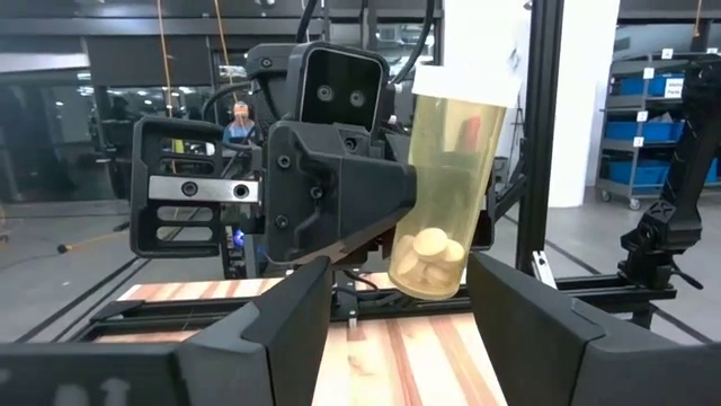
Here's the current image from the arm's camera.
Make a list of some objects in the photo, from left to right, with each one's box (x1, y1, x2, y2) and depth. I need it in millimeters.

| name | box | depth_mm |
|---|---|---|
| beige tablet | [412, 228, 448, 263] | 105 |
| beige tablet | [437, 240, 466, 270] | 105 |
| gray metal shelving cart | [596, 50, 702, 210] | 4364 |
| blue storage bin | [605, 122, 675, 142] | 4442 |
| blue storage bin | [608, 160, 669, 186] | 4530 |
| blue storage bin | [620, 73, 684, 96] | 4516 |

